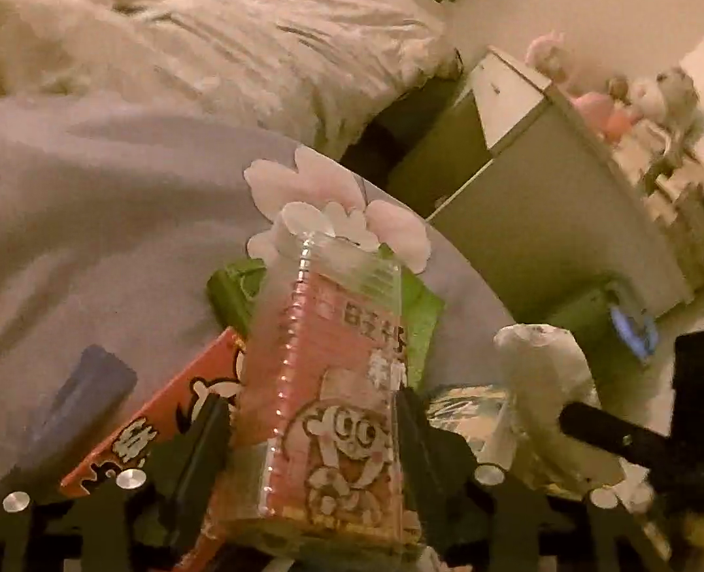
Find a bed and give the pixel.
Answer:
[138,16]

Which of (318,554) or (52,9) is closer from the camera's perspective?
(318,554)

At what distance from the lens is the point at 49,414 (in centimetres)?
11.1

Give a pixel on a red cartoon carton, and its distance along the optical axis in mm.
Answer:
[163,415], 113 mm

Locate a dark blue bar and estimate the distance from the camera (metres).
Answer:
(78, 396), 0.122 metres

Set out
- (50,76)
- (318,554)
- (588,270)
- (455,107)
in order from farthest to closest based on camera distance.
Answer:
(455,107)
(588,270)
(50,76)
(318,554)

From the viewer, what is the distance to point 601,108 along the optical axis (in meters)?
0.769

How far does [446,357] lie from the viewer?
27.1cm

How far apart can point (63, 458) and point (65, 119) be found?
18.2cm

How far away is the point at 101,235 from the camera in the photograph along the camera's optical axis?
0.161 m

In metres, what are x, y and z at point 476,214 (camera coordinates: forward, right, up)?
(0.757, 0.246, 0.140)

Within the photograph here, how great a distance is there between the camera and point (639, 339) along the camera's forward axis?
0.640 m

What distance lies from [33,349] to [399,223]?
276 millimetres

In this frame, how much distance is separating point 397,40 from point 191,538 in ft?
4.641

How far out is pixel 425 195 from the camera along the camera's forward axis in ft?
4.678

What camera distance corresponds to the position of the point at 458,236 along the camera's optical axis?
0.799 metres

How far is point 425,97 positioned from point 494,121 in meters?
1.034

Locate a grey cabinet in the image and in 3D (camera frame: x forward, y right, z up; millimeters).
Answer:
(548,191), at (681, 371, 178)

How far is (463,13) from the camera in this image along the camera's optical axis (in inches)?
55.81

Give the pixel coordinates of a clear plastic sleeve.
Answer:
(330,389)

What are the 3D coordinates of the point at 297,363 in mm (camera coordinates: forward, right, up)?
(115, -16, -22)

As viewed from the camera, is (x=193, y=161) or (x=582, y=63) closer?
(x=193, y=161)
